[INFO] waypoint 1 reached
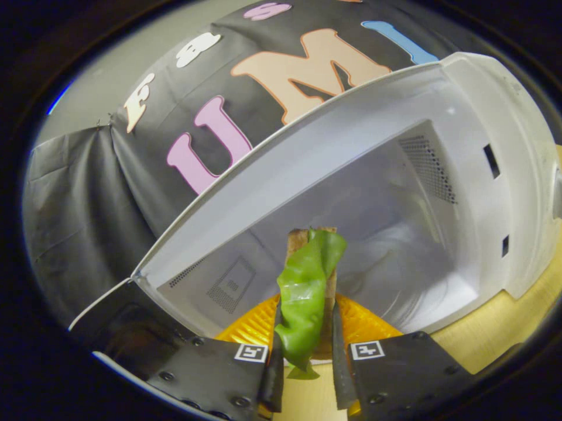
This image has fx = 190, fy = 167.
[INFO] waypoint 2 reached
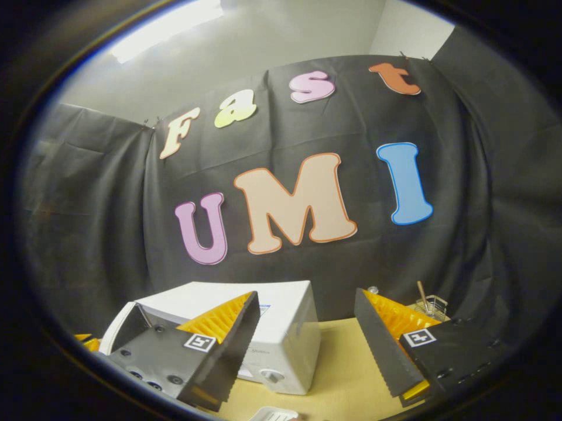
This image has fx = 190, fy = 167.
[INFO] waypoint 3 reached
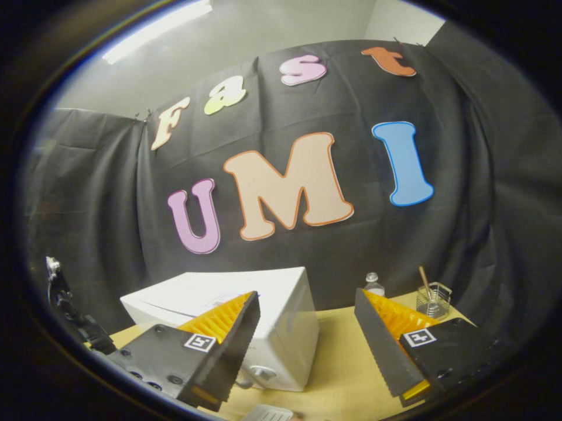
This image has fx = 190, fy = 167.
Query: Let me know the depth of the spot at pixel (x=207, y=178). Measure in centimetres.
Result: 67.8 cm
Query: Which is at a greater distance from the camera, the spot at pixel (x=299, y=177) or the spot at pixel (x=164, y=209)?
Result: The spot at pixel (x=164, y=209)
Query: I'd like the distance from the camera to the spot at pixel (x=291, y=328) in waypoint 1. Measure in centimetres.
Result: 8.4 cm
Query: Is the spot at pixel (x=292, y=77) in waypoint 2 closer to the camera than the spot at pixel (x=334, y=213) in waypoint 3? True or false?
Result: False
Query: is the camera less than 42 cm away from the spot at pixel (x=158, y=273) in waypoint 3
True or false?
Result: False
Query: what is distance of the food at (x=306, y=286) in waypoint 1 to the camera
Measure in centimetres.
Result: 10.3 cm
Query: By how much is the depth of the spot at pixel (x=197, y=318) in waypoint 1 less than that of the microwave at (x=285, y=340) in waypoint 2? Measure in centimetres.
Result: 4.4 cm
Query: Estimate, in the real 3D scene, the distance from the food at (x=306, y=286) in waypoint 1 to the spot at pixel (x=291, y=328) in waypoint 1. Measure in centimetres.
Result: 3.1 cm
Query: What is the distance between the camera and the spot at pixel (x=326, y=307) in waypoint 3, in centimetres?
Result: 54.6 cm
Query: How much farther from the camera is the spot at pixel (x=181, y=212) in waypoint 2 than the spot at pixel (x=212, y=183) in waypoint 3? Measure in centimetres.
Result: 12.3 cm
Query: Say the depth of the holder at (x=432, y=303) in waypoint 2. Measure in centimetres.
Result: 34.0 cm
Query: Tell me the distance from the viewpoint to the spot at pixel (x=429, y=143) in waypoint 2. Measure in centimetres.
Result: 47.7 cm
